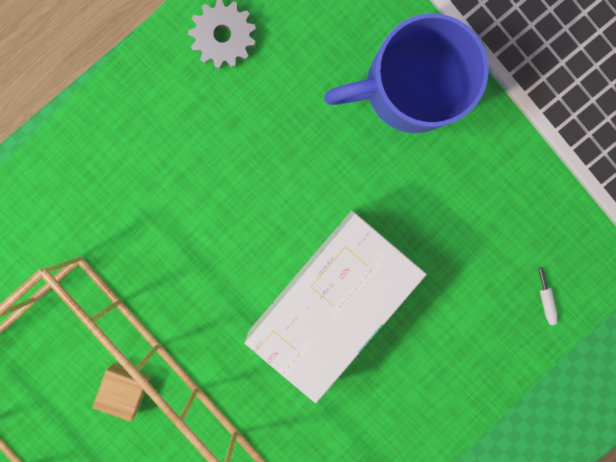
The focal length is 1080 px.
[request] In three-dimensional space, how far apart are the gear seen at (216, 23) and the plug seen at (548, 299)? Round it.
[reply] 0.34 m.
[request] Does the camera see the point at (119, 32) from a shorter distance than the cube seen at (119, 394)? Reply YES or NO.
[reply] NO.
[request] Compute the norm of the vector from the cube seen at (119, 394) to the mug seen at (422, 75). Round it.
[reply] 0.35 m.
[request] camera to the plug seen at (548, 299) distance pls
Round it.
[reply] 0.86 m.
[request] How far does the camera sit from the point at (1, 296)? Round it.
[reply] 0.87 m.
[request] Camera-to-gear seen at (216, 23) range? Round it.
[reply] 0.84 m.
